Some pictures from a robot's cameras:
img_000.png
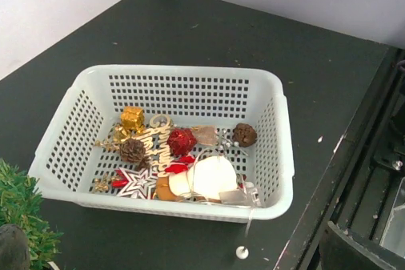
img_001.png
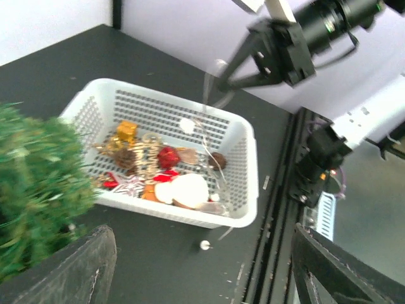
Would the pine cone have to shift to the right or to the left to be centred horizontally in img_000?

right

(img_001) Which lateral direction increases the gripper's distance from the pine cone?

right

